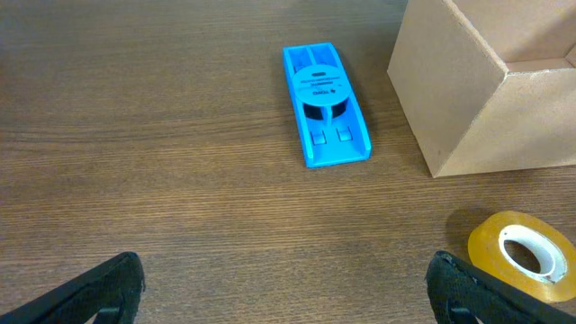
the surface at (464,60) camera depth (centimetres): 18.0
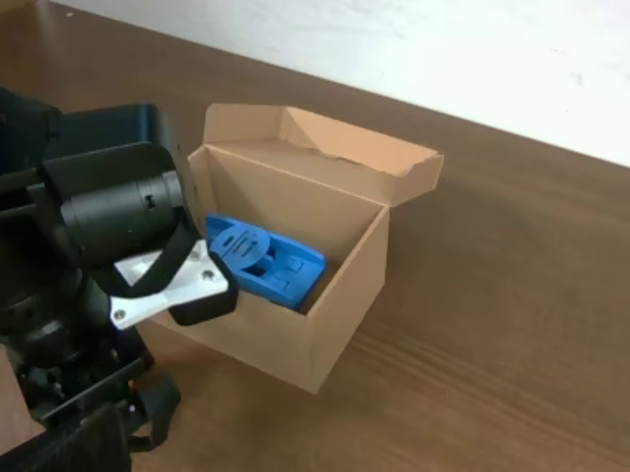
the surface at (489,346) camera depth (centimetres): 45.8
